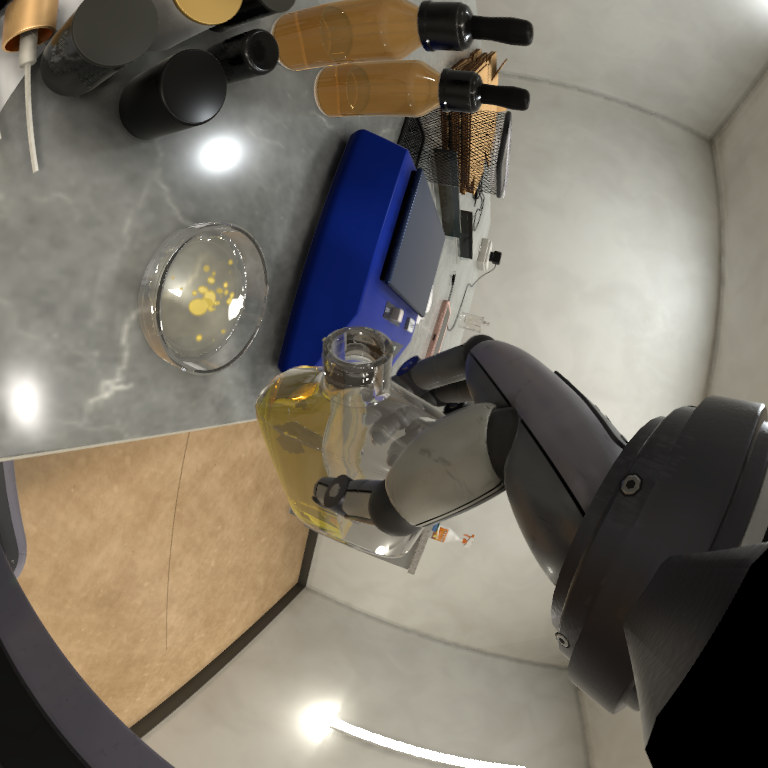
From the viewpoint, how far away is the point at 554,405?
0.072 m

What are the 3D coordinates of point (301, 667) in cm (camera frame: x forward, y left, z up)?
(163.9, 52.9, -181.9)

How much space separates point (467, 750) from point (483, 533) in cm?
150.1

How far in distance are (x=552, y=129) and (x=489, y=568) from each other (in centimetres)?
325.8

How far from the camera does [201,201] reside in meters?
0.110

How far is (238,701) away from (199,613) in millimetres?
641

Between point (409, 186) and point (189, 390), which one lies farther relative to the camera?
point (409, 186)

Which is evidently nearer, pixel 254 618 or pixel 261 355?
pixel 261 355

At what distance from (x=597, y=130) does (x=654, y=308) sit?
4.774 ft

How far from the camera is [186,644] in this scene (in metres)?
1.192

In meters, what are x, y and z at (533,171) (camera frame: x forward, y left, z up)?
(1.950, -1.055, 1.500)

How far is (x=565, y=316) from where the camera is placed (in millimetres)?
1939

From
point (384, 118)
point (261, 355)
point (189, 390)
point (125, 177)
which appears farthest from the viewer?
point (384, 118)

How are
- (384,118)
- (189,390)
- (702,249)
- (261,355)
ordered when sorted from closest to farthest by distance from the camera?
(189,390) < (261,355) < (384,118) < (702,249)

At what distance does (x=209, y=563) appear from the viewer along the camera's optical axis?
132.5 centimetres

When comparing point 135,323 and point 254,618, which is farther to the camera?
point 254,618

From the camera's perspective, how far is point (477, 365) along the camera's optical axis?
0.102m

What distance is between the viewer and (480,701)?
156.2cm

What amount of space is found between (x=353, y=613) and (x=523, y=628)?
1.340 meters

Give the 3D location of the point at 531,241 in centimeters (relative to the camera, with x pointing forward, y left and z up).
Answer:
(198.4, -96.7, 93.5)

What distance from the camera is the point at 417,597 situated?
2.232 m

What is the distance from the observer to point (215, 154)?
10.5cm

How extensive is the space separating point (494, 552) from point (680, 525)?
8.032 ft
